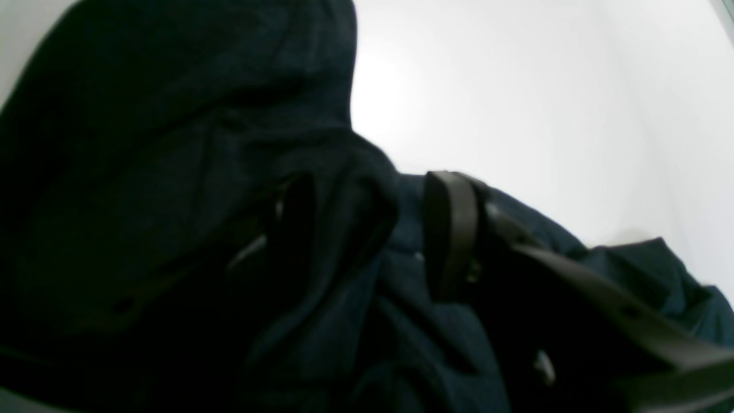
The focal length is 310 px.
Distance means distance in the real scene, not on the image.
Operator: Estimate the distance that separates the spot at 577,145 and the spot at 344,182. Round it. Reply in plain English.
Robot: The distance from the spot at 577,145 to the spot at 344,182 is 17 cm.
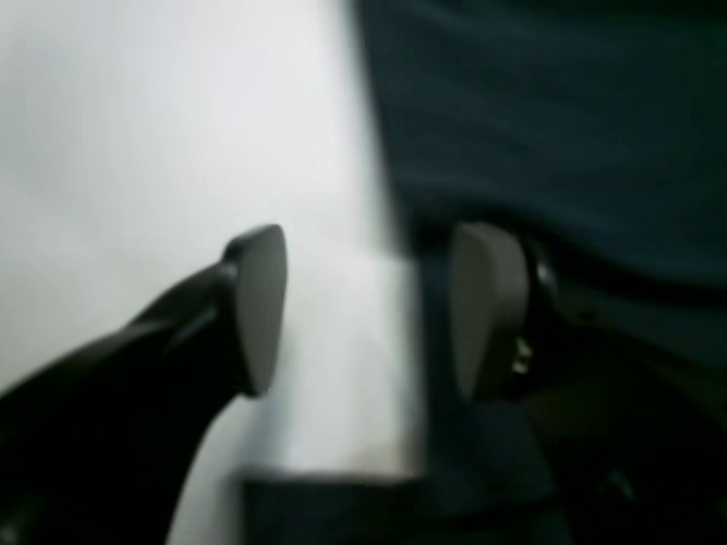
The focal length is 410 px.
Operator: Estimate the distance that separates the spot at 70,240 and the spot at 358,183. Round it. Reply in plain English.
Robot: The distance from the spot at 70,240 to the spot at 358,183 is 12 cm.
